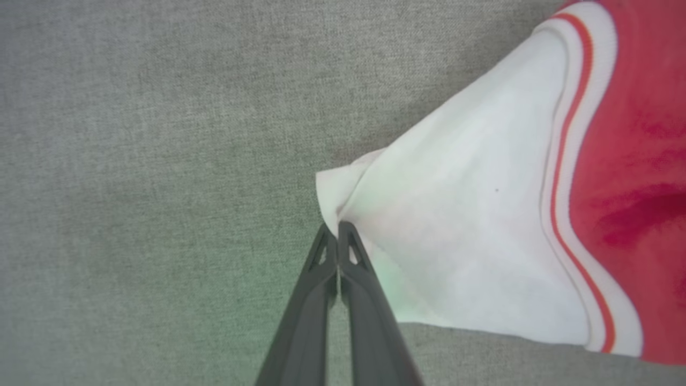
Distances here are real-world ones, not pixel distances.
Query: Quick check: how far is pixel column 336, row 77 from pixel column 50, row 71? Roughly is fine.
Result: 0.13 meters
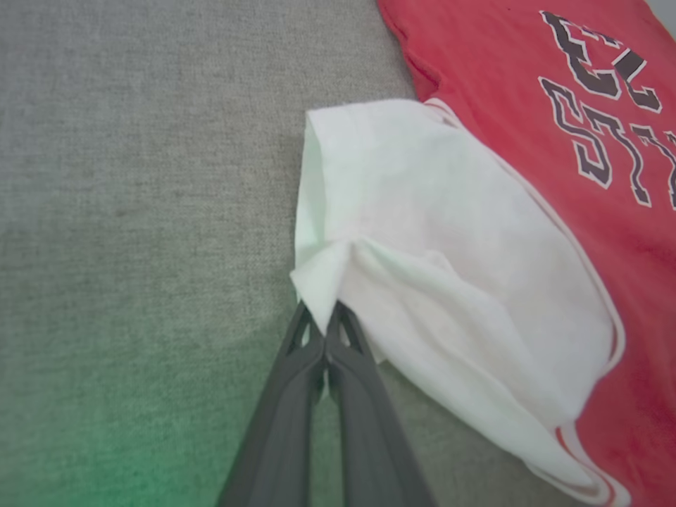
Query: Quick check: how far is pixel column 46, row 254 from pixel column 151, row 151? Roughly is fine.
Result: 0.04 meters
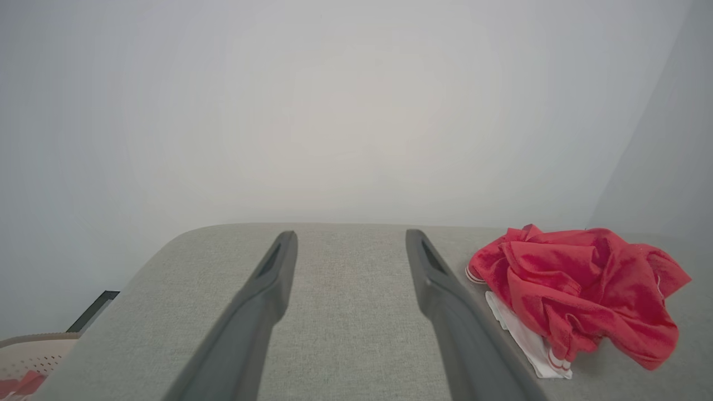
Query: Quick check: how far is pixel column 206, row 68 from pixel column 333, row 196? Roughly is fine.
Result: 0.35 meters
